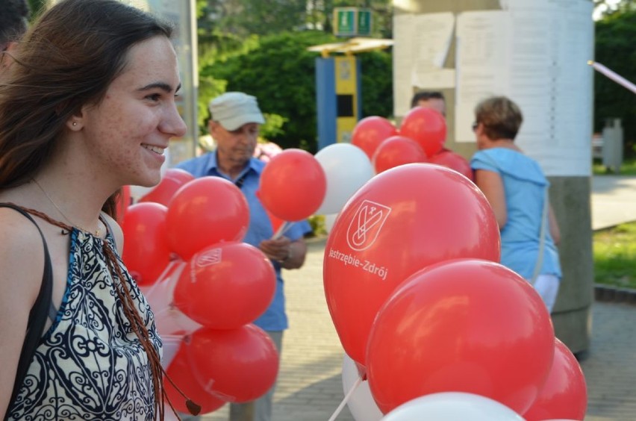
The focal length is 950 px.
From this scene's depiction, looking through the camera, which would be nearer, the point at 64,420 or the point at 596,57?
the point at 64,420

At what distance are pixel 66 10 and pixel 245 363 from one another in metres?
1.71

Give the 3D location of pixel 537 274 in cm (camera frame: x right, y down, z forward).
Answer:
(114, 33, 496)

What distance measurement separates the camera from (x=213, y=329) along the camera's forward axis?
3.56m

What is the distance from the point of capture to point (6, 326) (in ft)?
5.89

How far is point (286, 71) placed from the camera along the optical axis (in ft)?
85.2

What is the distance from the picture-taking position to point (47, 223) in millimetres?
1985

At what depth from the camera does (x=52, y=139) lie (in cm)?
207

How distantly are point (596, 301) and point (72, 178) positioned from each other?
8.74 metres

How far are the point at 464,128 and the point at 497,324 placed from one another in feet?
15.3

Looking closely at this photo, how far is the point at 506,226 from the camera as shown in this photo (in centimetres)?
496

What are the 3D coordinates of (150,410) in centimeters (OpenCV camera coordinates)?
(-37, 45, 212)

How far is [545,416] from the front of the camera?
227 centimetres

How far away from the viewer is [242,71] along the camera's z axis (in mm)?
26625

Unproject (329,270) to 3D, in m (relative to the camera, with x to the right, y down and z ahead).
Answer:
(0.03, 0.15, 2.44)

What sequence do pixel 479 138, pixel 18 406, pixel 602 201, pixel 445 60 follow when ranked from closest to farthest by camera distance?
pixel 18 406
pixel 479 138
pixel 445 60
pixel 602 201

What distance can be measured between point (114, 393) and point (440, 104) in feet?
15.1

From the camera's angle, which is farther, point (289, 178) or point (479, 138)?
point (479, 138)

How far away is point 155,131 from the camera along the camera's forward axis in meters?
2.13

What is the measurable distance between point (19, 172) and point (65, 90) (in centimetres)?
20

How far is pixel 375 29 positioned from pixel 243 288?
31.6m

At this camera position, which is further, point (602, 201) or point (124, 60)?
point (602, 201)

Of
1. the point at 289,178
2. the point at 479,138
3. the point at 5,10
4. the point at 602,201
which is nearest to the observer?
the point at 5,10
